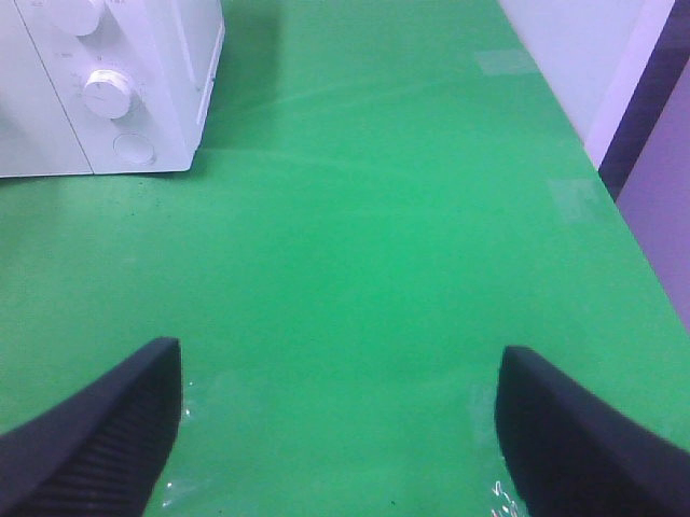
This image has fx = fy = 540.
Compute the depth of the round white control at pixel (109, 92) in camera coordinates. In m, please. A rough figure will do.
0.43 metres.

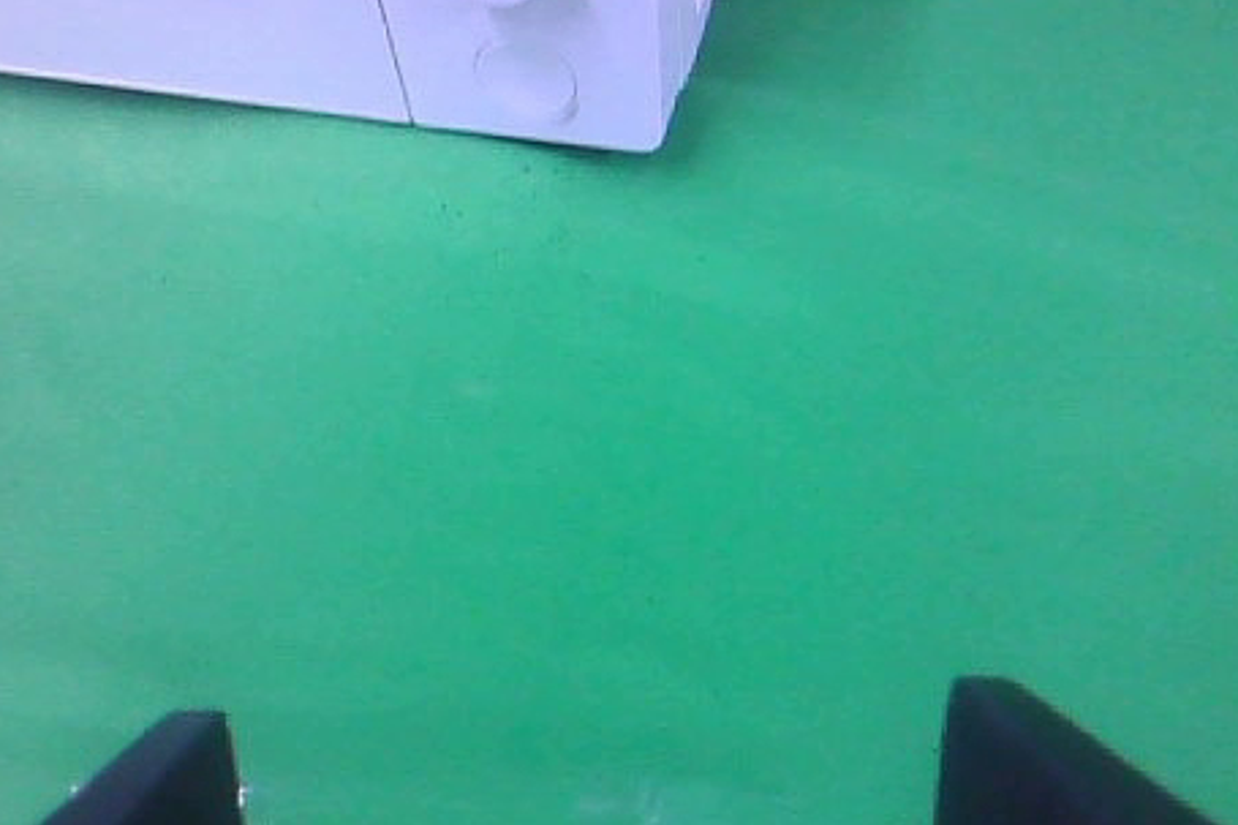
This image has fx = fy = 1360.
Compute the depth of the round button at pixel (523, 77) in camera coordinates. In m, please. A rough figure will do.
0.45 metres.

